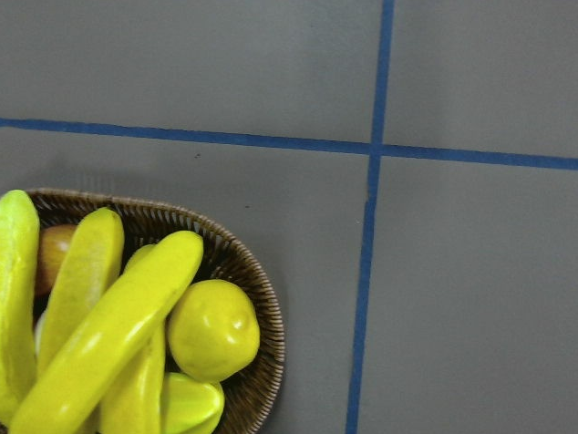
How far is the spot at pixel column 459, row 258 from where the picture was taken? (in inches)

approximately 14.4 in

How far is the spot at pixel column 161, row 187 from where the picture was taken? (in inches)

approximately 15.2 in

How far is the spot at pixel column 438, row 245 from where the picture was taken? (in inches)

approximately 14.4 in

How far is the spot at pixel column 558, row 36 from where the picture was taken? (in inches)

approximately 13.9 in

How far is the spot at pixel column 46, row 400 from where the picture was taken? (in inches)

approximately 9.7 in

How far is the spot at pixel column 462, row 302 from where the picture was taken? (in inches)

approximately 14.4 in

